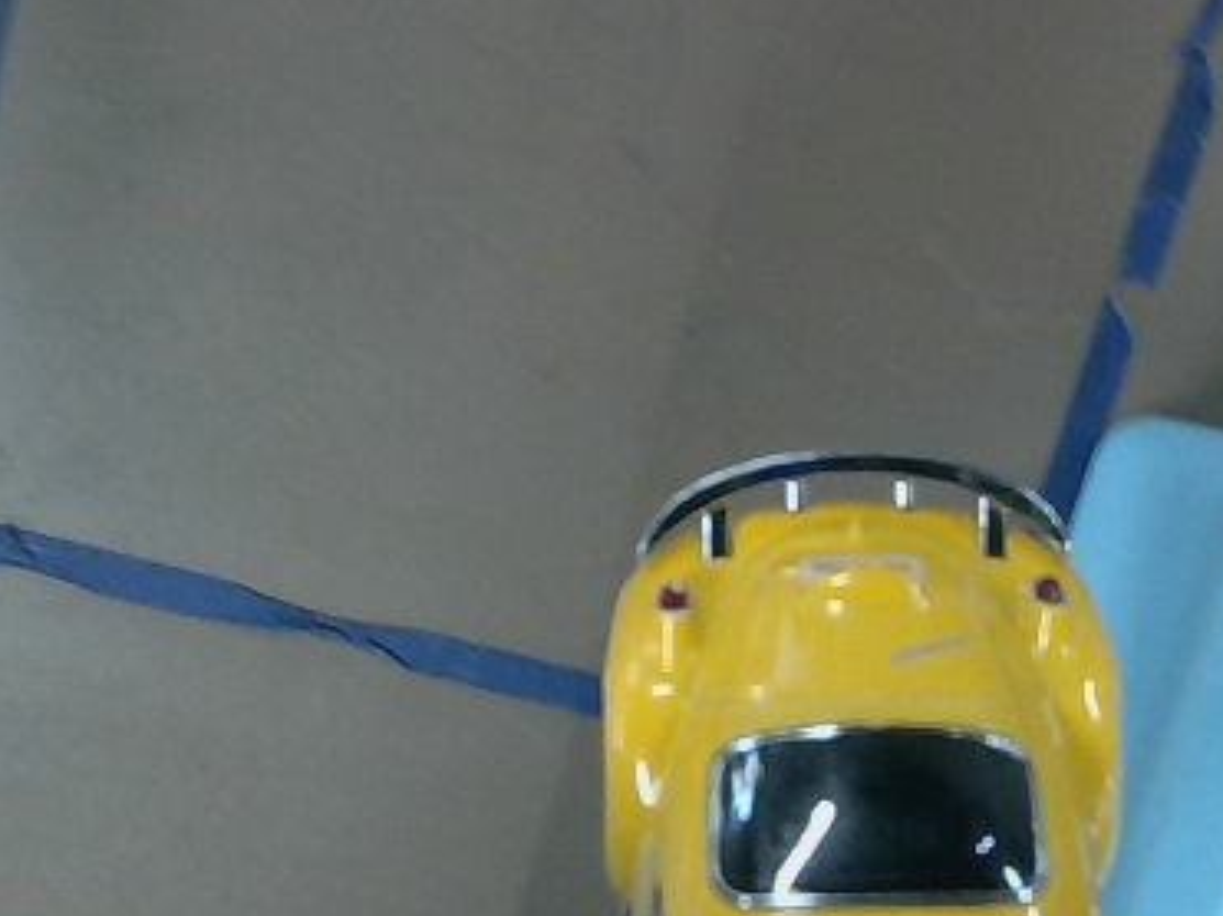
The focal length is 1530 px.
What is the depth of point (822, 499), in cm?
15.5
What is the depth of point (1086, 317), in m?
0.32
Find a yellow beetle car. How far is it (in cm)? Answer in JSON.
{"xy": [868, 690], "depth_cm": 12.7}
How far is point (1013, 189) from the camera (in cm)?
31.8
